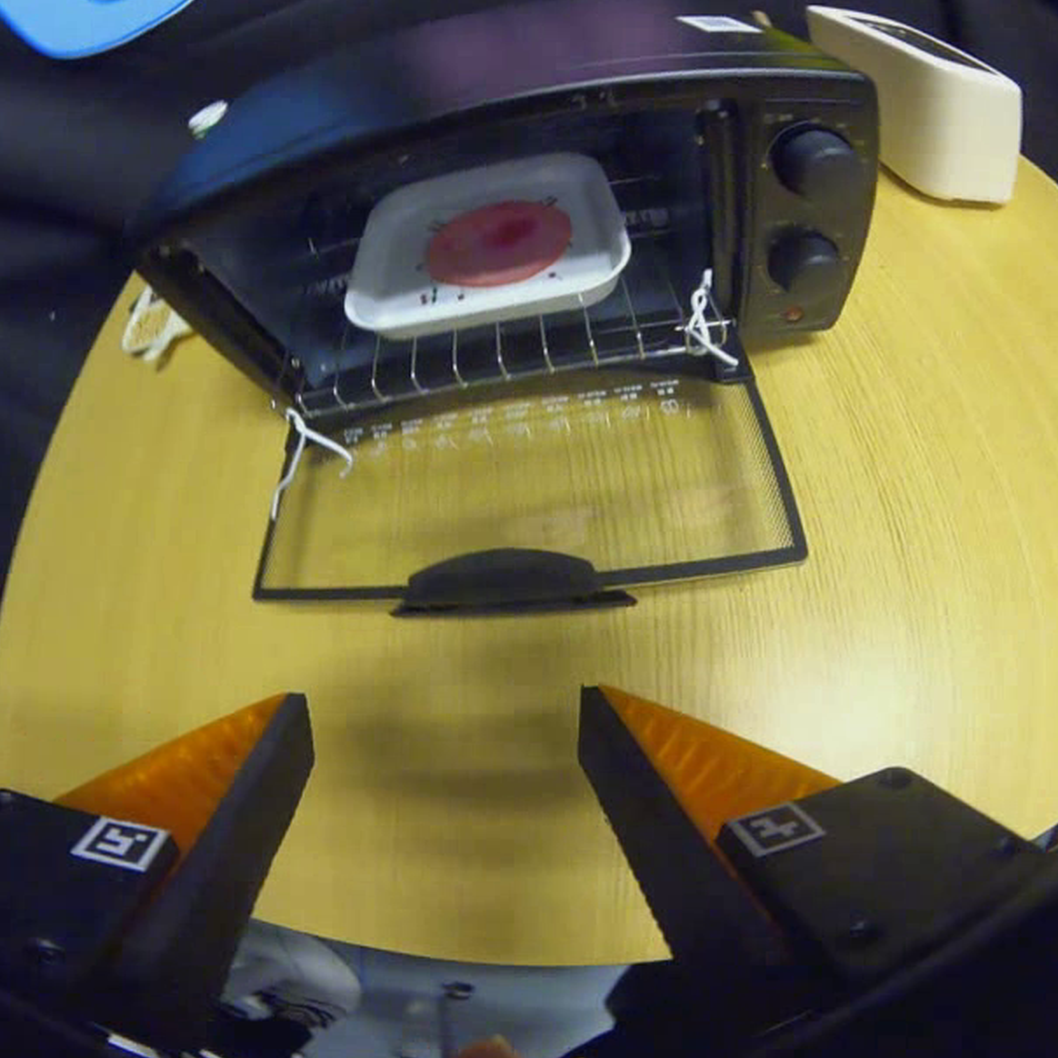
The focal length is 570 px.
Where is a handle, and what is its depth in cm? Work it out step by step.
Pixel: (513, 581)
Opposite edges: (407, 583), (603, 578)
Span in the image = √((603 − 407)² + (583 − 578)²) = 196 px
True span ≈ 9.8 cm
Depth = focal length × true span / span in the image = 570 × 9.8 / 196 = 28.5 cm
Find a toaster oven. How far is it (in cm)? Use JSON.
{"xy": [518, 203], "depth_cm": 31.3}
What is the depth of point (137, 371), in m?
0.521
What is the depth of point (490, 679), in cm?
26.3
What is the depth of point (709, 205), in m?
0.203
